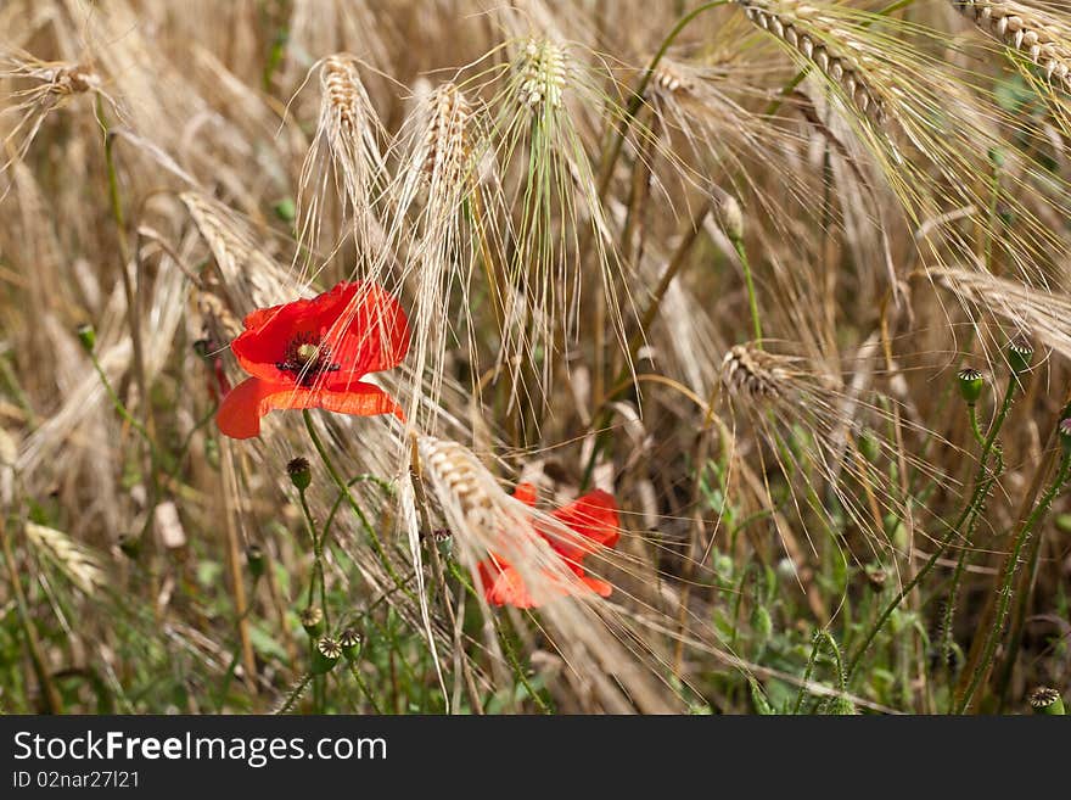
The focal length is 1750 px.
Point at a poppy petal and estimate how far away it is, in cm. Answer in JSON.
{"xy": [289, 397], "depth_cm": 60.2}
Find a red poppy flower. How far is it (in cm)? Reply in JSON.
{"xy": [315, 356], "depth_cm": 60.5}
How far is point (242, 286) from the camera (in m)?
0.692
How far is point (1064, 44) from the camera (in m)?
0.618
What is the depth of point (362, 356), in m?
0.623
